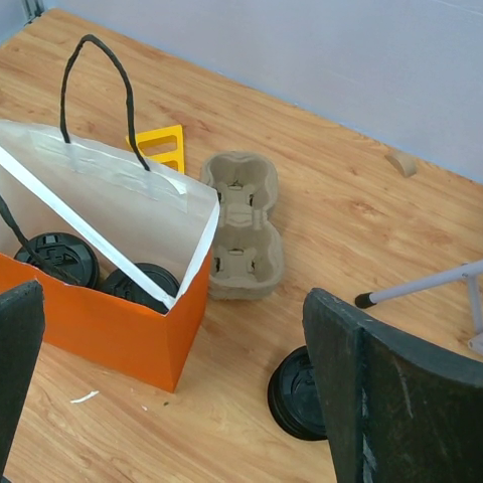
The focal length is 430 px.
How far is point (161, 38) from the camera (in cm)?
83.2
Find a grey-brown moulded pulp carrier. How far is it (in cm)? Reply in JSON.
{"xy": [239, 173], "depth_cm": 62.2}
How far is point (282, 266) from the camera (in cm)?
52.0
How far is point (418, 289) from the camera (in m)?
0.49
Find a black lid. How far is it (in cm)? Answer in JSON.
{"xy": [293, 394], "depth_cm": 45.3}
